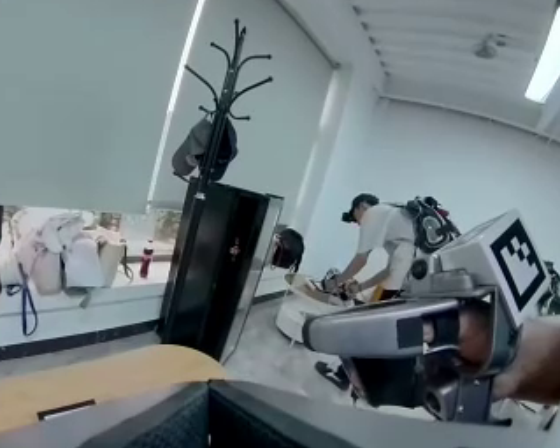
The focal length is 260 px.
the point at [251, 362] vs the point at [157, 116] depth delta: 1.0 feet
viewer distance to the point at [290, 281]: 6.8 feet
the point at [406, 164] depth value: 10.6 feet
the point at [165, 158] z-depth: 4.8 feet
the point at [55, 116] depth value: 2.9 feet
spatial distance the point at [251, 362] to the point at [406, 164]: 9.4 feet
